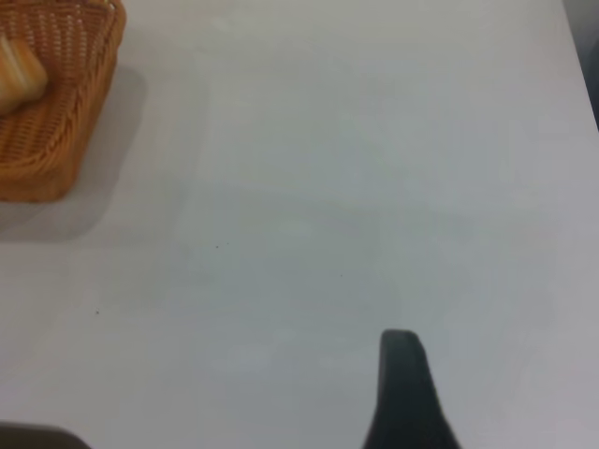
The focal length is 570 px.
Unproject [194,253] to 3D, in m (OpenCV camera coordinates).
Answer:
(-0.083, 0.020, 0.469)

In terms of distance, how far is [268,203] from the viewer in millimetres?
499

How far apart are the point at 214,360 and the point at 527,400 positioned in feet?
0.769

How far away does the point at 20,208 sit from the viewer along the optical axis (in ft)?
1.574

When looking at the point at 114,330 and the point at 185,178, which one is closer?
the point at 114,330

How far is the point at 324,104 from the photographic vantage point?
1.842ft

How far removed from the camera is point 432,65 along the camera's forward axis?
0.598 m

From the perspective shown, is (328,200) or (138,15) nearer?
(328,200)

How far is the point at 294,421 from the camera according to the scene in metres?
0.408

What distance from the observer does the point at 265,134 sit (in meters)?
0.537

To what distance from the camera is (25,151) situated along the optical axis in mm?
494

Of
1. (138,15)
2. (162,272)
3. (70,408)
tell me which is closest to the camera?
(70,408)

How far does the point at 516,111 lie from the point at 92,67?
39.9cm

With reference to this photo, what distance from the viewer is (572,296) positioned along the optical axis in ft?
1.554

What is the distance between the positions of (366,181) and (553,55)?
27.6 centimetres

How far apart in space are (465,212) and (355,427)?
0.215 metres

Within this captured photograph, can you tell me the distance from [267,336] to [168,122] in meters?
0.230

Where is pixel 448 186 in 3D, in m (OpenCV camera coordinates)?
(0.141, -0.039, 0.521)

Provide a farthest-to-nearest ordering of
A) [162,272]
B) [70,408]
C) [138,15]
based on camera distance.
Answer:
[138,15] > [162,272] > [70,408]

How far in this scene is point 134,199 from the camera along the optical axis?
0.492m

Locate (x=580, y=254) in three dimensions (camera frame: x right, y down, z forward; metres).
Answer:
(0.246, 0.022, 0.494)

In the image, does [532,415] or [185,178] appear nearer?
[532,415]

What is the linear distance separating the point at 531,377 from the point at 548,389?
1.5cm
